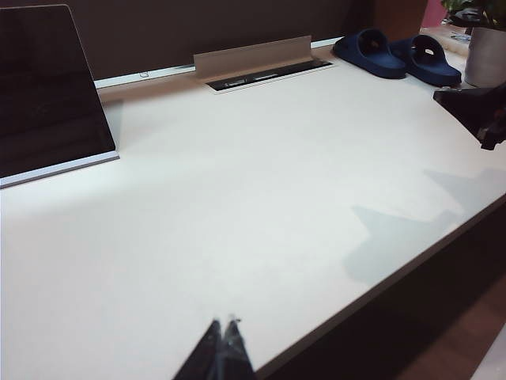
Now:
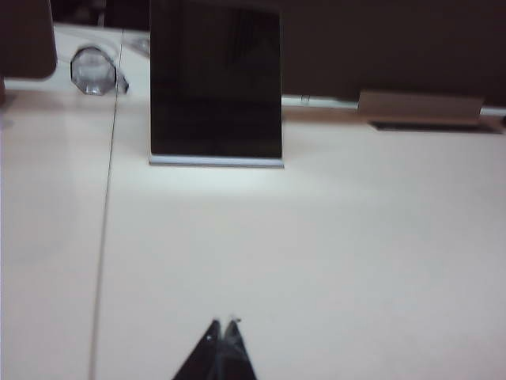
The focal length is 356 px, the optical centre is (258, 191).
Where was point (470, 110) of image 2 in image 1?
[301, 48]
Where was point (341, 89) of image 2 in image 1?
[173, 55]
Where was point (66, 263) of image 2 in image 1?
out of view
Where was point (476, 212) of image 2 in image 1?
[291, 154]
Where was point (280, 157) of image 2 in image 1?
[112, 149]
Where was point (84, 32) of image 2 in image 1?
out of view
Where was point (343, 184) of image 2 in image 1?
[176, 160]
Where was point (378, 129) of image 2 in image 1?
[216, 90]
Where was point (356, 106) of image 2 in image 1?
[193, 68]
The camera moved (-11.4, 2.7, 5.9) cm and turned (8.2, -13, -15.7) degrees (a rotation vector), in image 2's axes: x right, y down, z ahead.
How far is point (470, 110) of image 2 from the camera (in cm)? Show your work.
In image 1: (301, 48)
Lens distortion: small
Without the rotation = (301, 48) rotated by (-8.2, 13, 15.7) degrees = (414, 125)
Shift in x = 414 - 470 = -56 px
Pixels from centre = 414 - 258 = 156 px
Depth = (focal length · move right - pixels from centre · move ahead) / shift = (356 · (-11.4) - 156 · 5.9) / (-56) = (-4058.4 - 920.4) / (-56) = -4978.8 / (-56) = 88.9 cm
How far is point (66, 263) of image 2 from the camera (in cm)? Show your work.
In image 1: out of view, so can't triangulate
Depth by eye ≈ 30.8 cm
